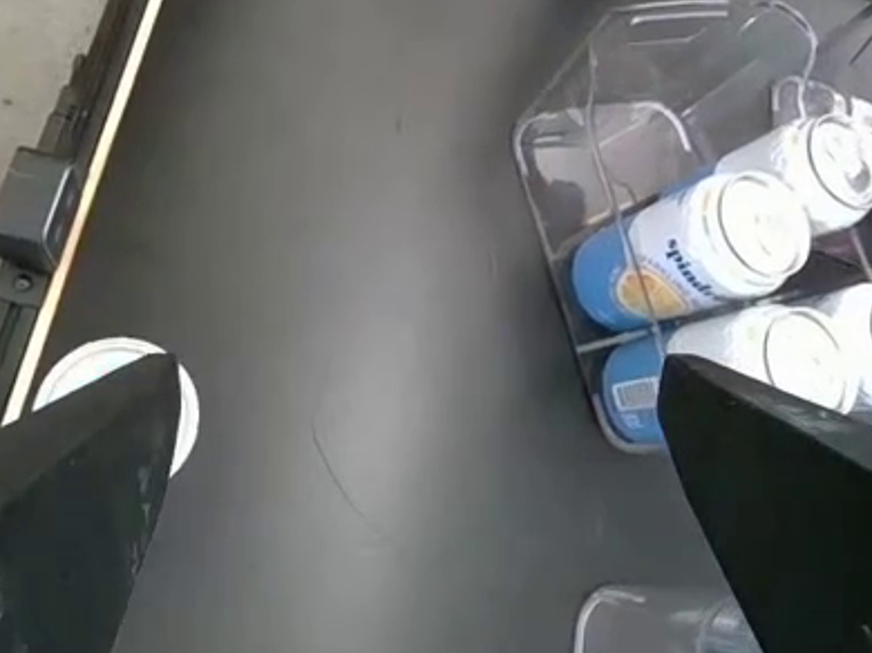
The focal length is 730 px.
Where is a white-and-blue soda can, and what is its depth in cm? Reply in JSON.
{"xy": [716, 235], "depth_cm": 35.3}
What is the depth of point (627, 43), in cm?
44.0
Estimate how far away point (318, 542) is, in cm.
37.8
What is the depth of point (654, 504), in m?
0.444
